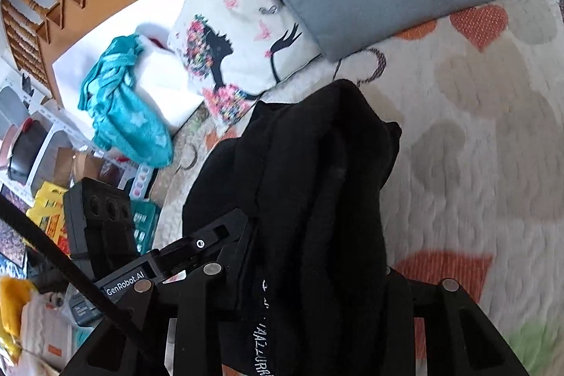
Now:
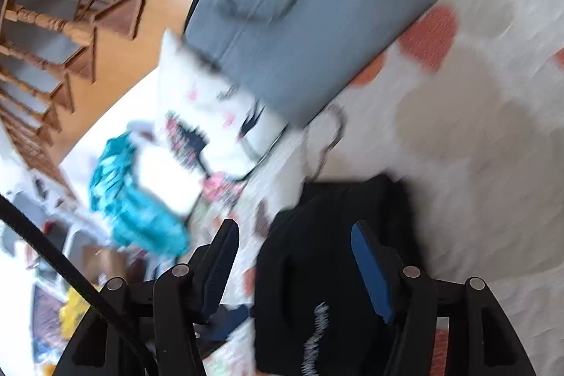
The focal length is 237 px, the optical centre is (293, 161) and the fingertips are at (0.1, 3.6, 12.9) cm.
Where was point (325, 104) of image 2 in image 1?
[365, 46]
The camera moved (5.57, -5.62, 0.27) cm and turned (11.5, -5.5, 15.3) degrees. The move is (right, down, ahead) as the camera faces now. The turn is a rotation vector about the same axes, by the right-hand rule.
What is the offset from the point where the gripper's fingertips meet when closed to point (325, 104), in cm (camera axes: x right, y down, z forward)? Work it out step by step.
Match in image 1: (365, 46)
Lens distortion: too large to triangulate
Depth by eye ≈ 35.1 cm
Right of the camera ≈ 4.9 cm
Down from the camera ≈ -8.7 cm
From the fingertips = (right, down, depth) - fingertips = (4.9, -8.7, 35.1) - (0.1, 3.6, 12.9) = (4.8, -12.3, 22.2) cm
Is that point where the fingertips would close? no
